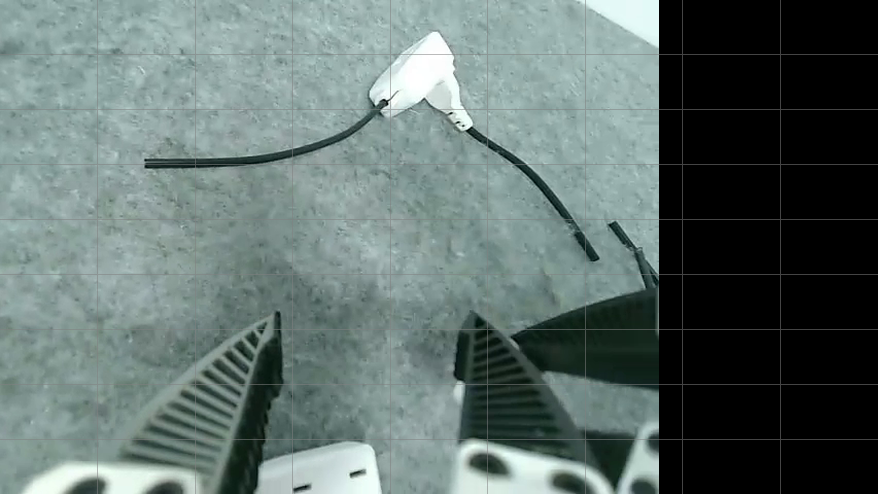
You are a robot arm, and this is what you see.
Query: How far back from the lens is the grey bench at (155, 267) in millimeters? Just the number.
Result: 179
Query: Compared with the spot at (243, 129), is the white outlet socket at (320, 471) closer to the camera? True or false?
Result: True
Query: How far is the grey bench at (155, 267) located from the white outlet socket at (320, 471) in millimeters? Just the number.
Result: 97
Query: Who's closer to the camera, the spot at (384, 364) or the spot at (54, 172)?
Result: spot at (54, 172)
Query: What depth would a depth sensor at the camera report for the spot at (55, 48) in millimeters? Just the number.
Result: 190
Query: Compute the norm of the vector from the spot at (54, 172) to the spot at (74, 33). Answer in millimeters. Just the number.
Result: 66
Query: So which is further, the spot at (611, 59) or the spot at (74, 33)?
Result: spot at (611, 59)
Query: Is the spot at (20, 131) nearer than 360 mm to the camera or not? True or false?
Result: True
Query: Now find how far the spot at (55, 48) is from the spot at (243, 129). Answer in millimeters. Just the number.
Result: 81
